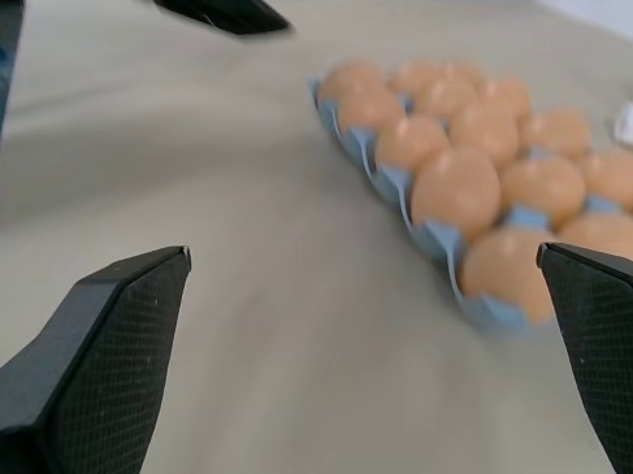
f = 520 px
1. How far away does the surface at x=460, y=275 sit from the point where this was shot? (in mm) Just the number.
208
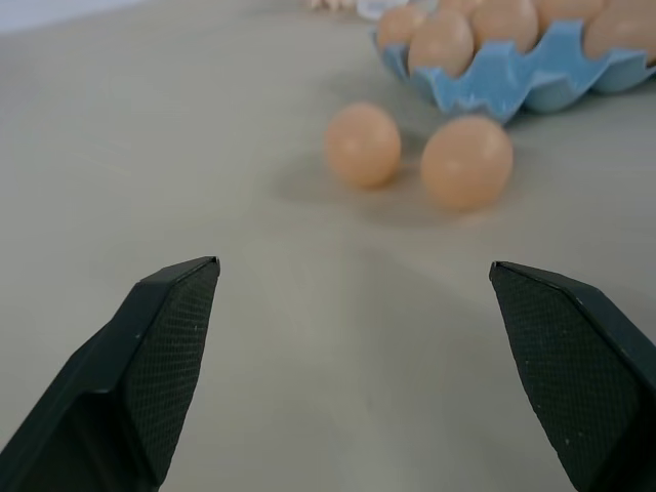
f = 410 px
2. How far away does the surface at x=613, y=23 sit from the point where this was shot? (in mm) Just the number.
229
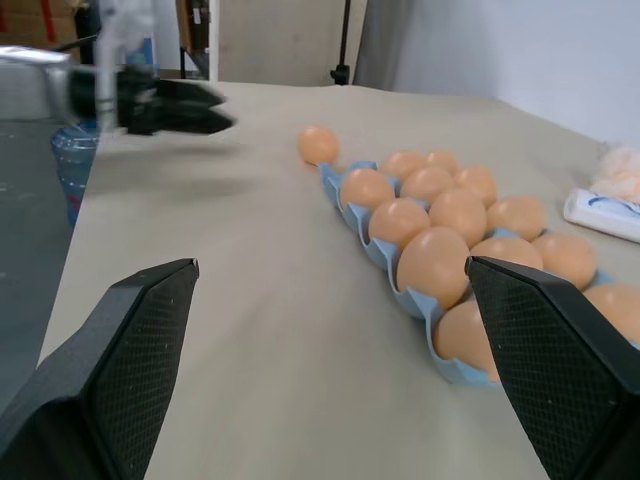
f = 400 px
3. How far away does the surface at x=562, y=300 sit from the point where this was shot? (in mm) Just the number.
70
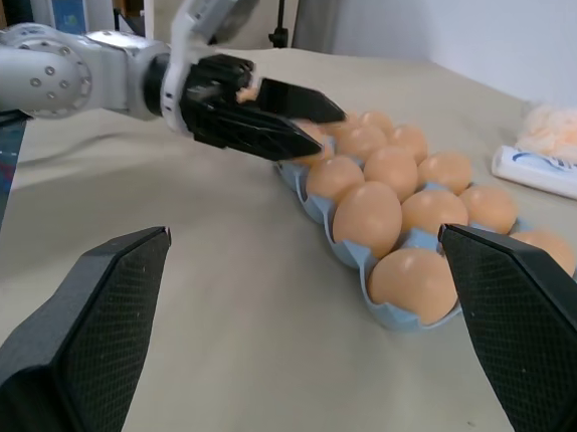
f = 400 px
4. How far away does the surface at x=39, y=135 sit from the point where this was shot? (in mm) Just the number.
348
